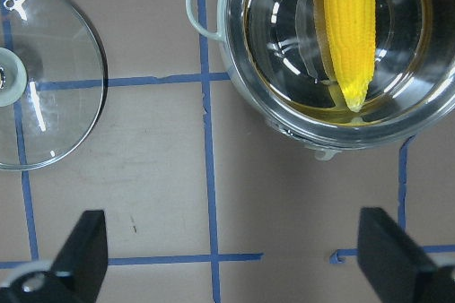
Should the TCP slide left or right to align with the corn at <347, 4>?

right

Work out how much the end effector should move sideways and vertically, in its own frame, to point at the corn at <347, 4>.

right: 12 centimetres; up: 10 centimetres

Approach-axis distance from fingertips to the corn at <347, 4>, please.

approx. 27 centimetres

